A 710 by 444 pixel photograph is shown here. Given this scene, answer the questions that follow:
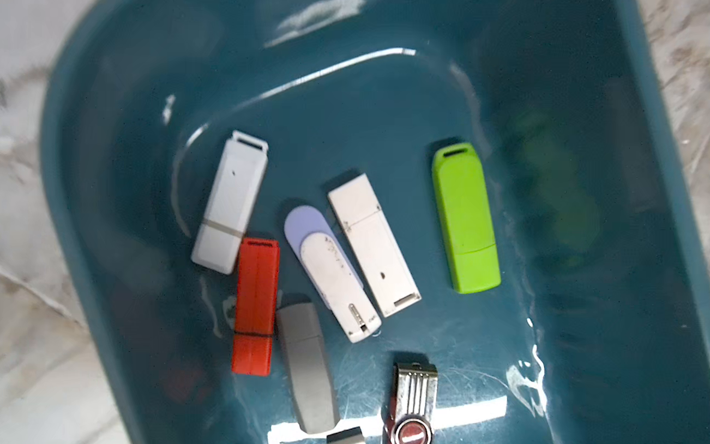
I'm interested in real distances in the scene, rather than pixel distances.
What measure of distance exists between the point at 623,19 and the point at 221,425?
18.0 centimetres

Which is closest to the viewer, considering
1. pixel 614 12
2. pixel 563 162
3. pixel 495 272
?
pixel 614 12

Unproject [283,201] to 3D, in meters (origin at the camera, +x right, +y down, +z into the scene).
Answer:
(-0.032, -0.008, 0.161)

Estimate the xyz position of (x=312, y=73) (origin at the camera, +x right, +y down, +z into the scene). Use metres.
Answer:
(-0.020, -0.058, 0.163)

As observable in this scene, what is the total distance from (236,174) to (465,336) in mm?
121

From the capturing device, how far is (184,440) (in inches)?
4.37

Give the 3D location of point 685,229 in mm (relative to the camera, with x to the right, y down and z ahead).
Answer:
(87, 3, 113)

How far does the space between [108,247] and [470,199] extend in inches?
5.41

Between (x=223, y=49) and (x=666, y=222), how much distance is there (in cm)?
15.0

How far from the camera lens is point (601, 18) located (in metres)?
0.118

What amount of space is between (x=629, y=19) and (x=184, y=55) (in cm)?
13.3

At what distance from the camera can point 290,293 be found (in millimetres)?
159

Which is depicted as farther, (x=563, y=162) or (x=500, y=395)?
(x=500, y=395)

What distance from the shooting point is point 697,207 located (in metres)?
0.189

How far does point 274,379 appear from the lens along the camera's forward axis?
157 mm

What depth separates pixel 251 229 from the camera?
0.519 ft

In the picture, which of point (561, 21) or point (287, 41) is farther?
point (287, 41)

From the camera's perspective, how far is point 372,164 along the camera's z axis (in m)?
0.166

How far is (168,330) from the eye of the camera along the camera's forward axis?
0.405ft

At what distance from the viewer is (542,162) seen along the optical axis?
0.491 ft

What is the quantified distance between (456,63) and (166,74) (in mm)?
116

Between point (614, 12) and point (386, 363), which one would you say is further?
point (386, 363)

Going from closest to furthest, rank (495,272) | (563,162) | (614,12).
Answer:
(614,12) < (563,162) < (495,272)
